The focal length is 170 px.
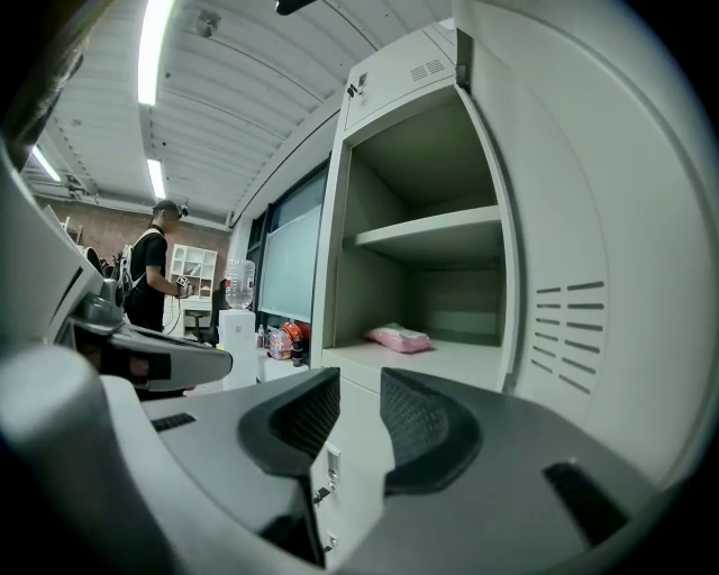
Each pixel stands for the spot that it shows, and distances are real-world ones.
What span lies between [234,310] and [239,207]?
9.263 ft

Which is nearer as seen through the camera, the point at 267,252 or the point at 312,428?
the point at 312,428

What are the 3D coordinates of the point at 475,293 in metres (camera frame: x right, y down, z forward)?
(0.357, 0.027, 0.460)

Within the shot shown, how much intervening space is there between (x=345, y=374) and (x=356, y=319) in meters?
0.151

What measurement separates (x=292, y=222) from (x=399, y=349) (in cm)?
224.9

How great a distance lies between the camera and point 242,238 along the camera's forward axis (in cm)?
308.7

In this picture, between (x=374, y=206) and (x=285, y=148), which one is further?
(x=285, y=148)

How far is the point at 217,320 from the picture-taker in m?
1.542

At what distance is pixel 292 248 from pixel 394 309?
181.8cm

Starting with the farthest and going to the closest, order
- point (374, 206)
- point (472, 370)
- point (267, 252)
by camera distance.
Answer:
point (267, 252) > point (374, 206) > point (472, 370)

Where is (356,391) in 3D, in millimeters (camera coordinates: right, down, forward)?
(-4, 146, 210)

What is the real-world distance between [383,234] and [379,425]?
0.933ft

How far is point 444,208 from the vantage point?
0.536 m

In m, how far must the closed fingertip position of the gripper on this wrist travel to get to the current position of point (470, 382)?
0.152

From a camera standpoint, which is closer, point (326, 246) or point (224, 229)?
point (326, 246)

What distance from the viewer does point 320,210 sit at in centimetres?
154.3

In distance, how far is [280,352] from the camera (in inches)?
57.42

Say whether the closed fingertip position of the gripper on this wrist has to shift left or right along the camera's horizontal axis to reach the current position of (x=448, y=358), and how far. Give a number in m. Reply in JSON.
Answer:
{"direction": "right", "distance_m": 0.151}

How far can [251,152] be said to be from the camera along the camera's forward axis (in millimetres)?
1740

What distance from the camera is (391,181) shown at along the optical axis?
1.506 ft

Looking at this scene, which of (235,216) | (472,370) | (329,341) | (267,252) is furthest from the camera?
(235,216)

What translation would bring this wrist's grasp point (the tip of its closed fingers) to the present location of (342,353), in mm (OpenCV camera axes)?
(-20, 55, 151)

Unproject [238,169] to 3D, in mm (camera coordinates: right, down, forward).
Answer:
(-1887, -1819, 2017)

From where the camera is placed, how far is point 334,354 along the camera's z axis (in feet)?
0.812

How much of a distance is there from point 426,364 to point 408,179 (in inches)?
18.86

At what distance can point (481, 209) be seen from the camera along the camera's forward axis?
180 mm

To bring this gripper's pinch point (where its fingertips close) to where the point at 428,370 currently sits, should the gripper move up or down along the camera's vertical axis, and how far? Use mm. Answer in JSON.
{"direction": "down", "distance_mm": 58}
